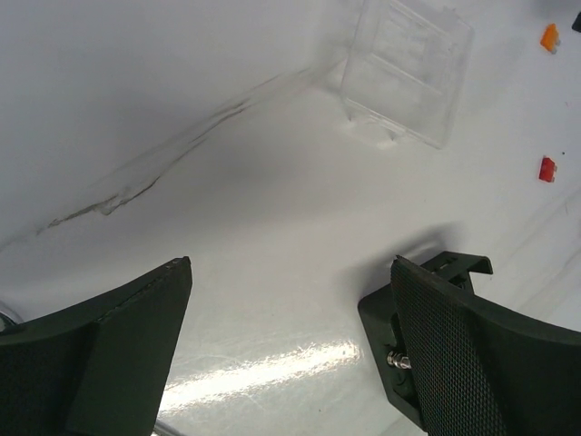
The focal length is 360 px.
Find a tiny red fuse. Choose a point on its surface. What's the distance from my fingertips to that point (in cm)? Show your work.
Where the fingertips would meet: pixel (275, 262), depth ≈ 15.0 cm
Tiny red fuse: pixel (547, 167), depth ≈ 29.9 cm
Forward = object depth - fingertip depth = 29.9 - 15.0 = 14.9 cm
Right of the fingertips ≈ 22.5 cm
Down from the fingertips ≈ -6.2 cm
Total distance = sqrt(forward^2 + right^2 + down^2) = sqrt(14.9^2 + 22.5^2 + (-6.2)^2) = 27.7 cm
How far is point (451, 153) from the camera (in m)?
0.258
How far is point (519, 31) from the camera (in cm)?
28.0
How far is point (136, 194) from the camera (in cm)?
18.1
